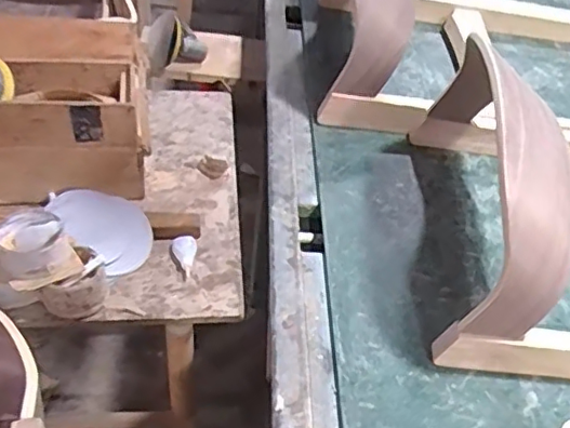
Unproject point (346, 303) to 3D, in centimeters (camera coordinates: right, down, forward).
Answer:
(8.6, 12.4, 85.1)

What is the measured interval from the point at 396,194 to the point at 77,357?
94.0 cm

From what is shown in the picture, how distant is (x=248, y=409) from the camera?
139.1cm

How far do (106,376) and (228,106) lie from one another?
0.74 meters

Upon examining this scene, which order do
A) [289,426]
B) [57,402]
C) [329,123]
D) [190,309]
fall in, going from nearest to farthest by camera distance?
[289,426] < [190,309] < [329,123] < [57,402]

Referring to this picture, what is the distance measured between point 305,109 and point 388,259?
0.41 meters

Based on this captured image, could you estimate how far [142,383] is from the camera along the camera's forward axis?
4.789ft

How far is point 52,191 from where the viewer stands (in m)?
0.93

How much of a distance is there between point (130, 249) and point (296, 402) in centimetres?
33.6

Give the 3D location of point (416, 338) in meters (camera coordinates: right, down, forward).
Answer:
(0.178, 0.168, 0.816)

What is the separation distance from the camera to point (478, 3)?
4.995ft

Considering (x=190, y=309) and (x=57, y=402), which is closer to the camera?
(x=190, y=309)

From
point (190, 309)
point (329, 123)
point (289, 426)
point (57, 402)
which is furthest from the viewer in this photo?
point (57, 402)

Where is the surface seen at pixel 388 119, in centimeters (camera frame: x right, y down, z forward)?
(19.3, -17.2, 116.4)

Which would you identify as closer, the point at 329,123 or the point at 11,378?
the point at 11,378

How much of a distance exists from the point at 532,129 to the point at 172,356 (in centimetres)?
63.3

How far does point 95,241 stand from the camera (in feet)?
2.84

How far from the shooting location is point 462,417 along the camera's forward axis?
73.3cm

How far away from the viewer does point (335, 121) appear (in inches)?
45.72

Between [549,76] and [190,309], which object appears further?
[549,76]

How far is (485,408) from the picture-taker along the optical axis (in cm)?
74.7

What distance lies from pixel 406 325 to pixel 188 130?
564 millimetres

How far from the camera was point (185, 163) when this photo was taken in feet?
3.53
